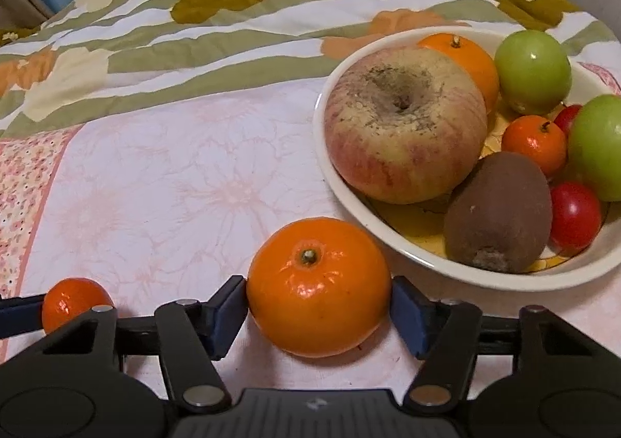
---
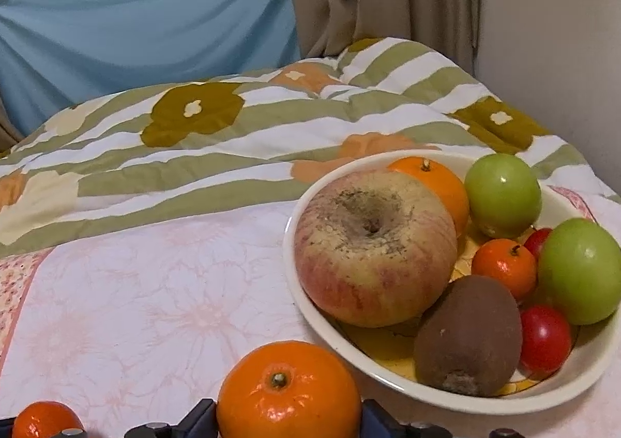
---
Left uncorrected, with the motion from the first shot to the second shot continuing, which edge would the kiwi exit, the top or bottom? bottom
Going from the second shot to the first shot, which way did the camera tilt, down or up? down
